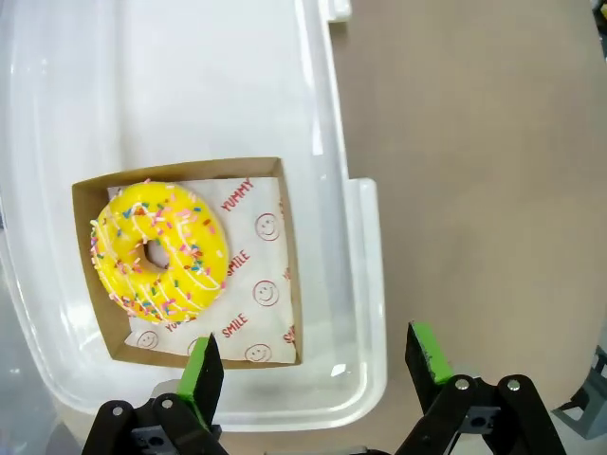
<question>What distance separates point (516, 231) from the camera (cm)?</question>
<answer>It's about 22.8 cm away.</answer>
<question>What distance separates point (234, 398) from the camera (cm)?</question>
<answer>It's about 23.6 cm away.</answer>
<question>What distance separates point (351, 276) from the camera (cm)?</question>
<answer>It's about 21.6 cm away.</answer>
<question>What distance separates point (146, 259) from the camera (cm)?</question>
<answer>It's about 21.4 cm away.</answer>
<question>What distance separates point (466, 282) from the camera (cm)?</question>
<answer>It's about 23.6 cm away.</answer>
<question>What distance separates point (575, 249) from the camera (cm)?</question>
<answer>It's about 23.1 cm away.</answer>
